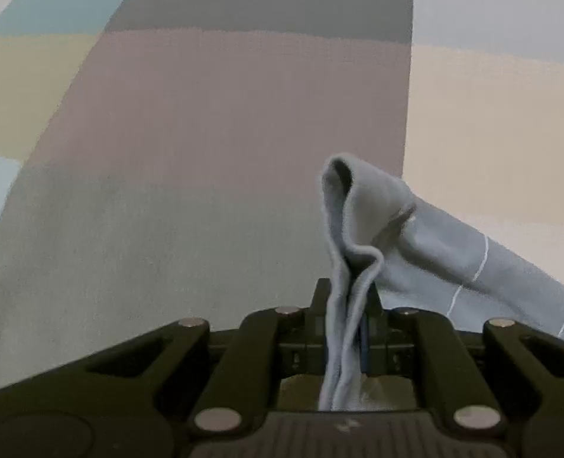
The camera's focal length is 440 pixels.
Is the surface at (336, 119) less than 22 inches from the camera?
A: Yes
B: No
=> A
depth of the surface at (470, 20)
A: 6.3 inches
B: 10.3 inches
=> B
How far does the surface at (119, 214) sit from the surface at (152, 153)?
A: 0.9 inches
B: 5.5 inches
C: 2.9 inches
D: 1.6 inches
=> D
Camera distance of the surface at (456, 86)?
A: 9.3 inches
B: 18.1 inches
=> A
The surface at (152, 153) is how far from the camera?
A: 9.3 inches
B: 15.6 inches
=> A
